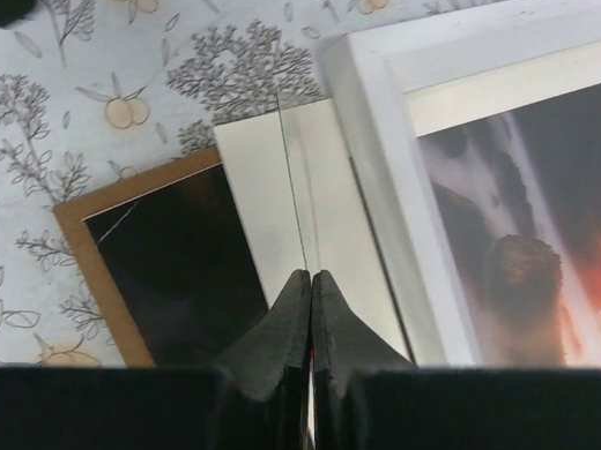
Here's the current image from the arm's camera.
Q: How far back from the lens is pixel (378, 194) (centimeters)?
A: Close to 19.2 cm.
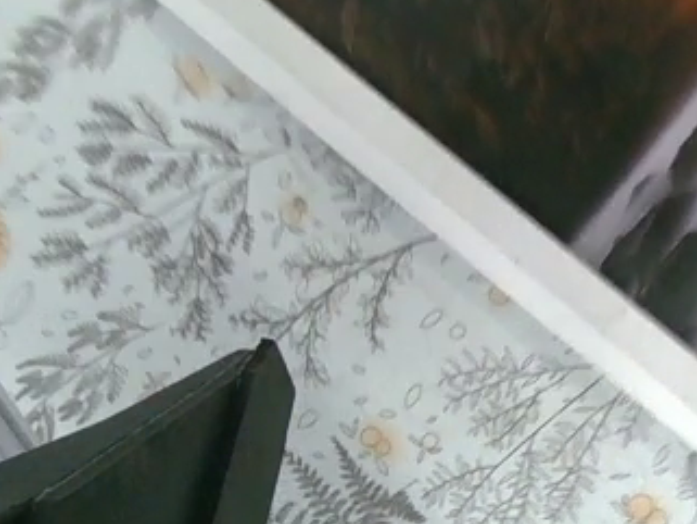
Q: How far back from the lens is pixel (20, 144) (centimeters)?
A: Close to 42.2 cm.
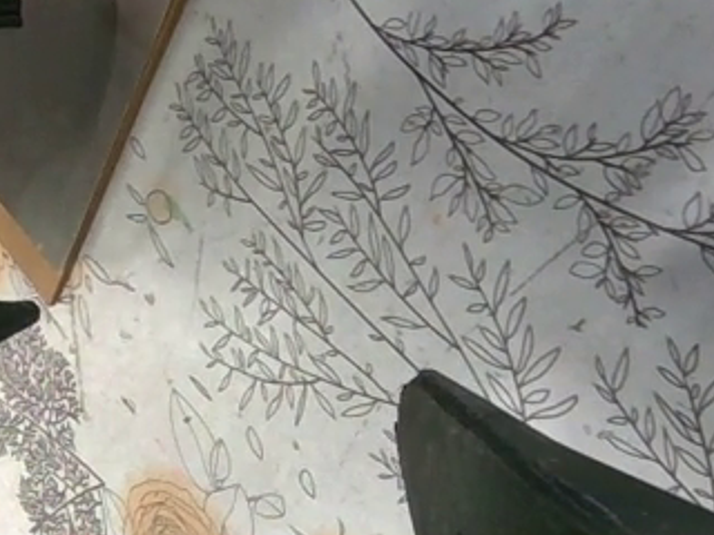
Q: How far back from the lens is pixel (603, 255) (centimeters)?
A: Close to 15.9 cm.
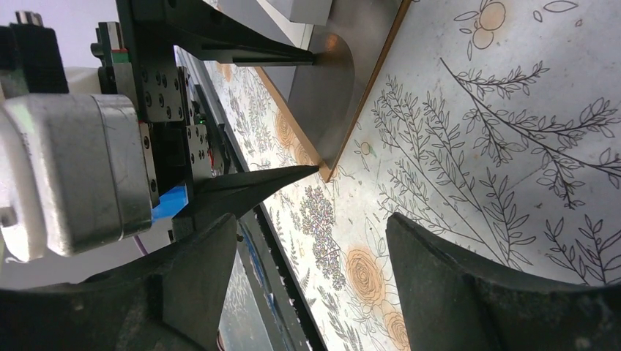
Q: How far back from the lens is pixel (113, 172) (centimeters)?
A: Close to 8.7 cm.
